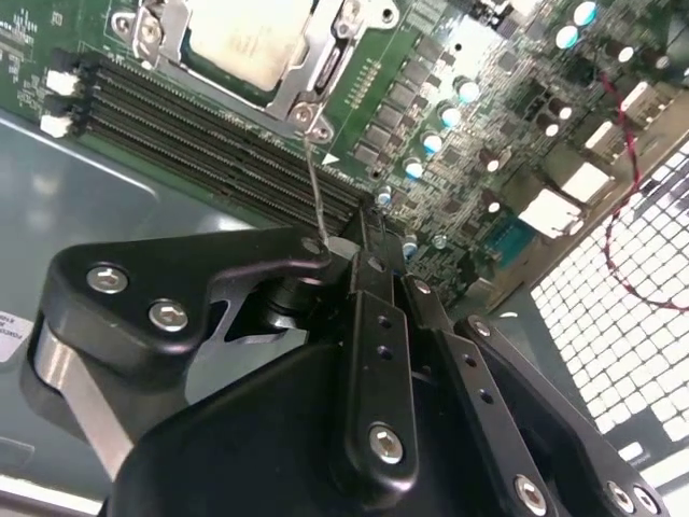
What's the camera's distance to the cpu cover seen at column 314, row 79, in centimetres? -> About 18.0 cm.
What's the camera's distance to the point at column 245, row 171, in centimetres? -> About 21.0 cm.
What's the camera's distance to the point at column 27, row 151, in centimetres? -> About 19.6 cm.
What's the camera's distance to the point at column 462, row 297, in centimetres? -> About 23.2 cm.
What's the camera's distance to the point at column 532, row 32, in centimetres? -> About 17.1 cm.
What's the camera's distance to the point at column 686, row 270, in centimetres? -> About 13.8 cm.
